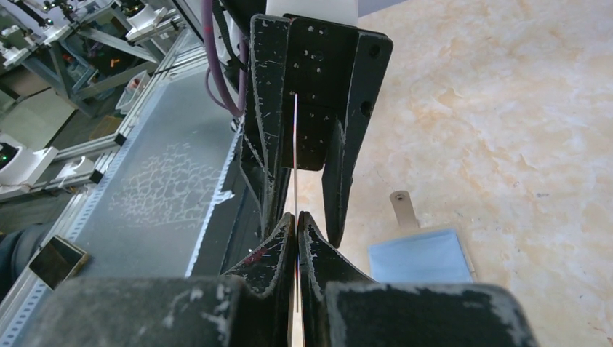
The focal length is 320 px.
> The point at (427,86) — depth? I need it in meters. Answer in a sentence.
Measured from the camera, the point at (427,86) is 0.486 m away.
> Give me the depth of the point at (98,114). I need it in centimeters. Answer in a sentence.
The camera sees the point at (98,114) at a depth of 356.0 cm.
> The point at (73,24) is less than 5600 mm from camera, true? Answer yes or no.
yes
